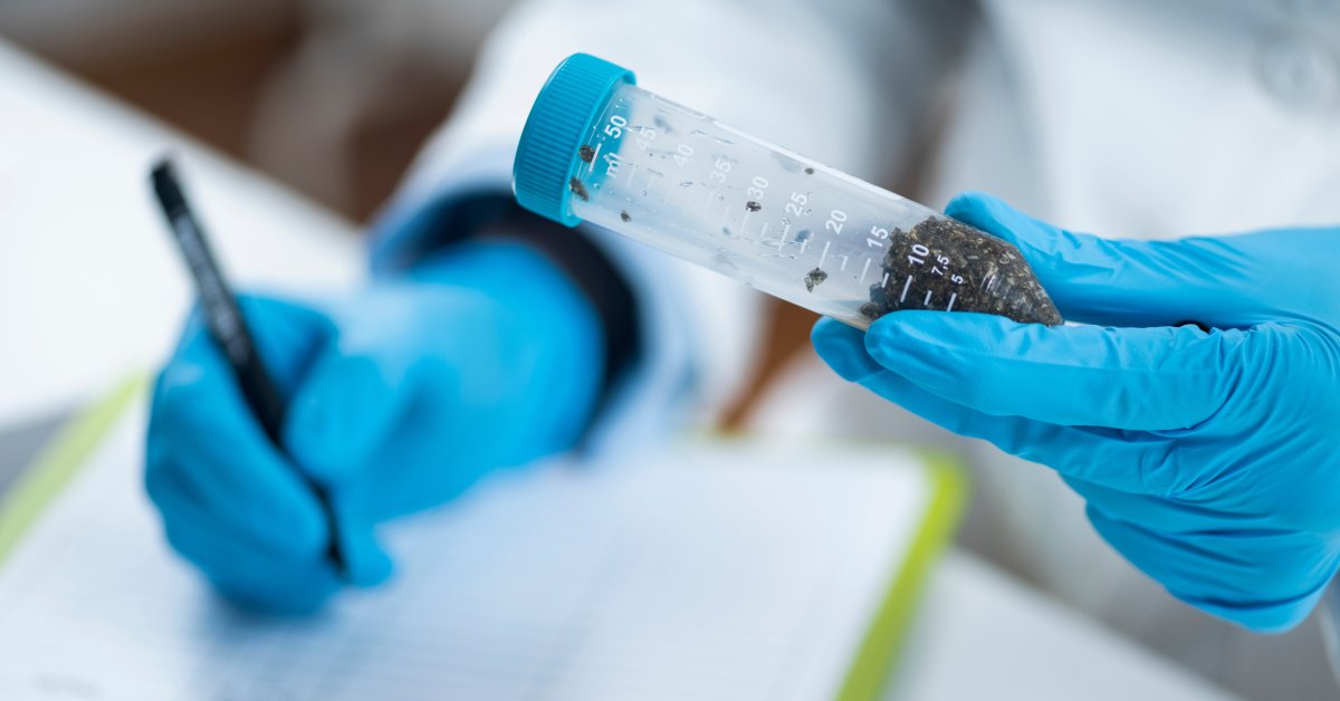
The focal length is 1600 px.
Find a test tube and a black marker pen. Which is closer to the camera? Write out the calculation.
Test tube: at (755, 207), depth ≈ 33.1 cm
Black marker pen: at (230, 327), depth ≈ 41.2 cm
Depths: 33.1 < 41.2
Closer: test tube
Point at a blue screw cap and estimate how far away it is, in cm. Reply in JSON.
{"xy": [562, 133], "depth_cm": 32.5}
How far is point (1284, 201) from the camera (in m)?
0.448
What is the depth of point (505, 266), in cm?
53.2
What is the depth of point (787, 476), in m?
0.489
